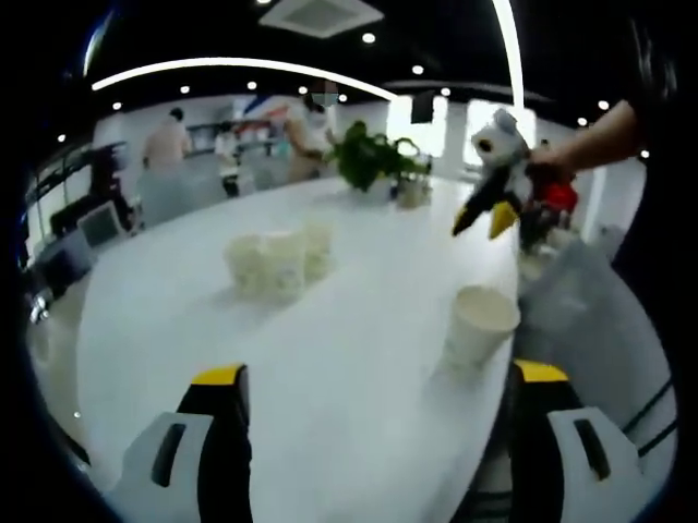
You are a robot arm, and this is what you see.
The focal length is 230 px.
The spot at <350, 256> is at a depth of 48.6cm.
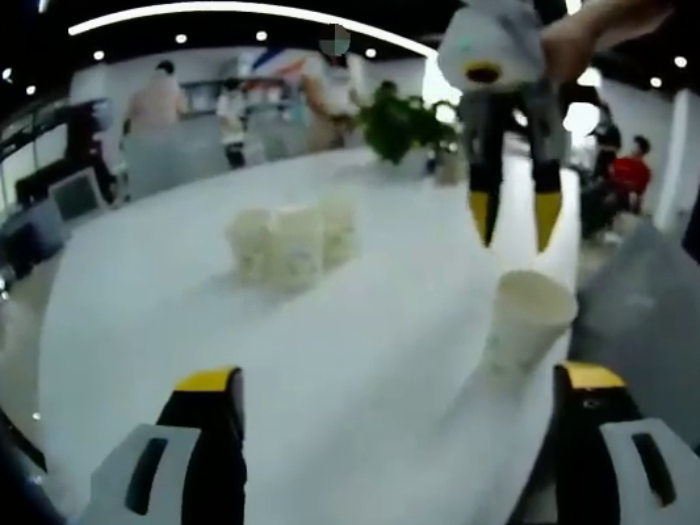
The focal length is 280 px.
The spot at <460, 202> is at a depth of 66.9cm.
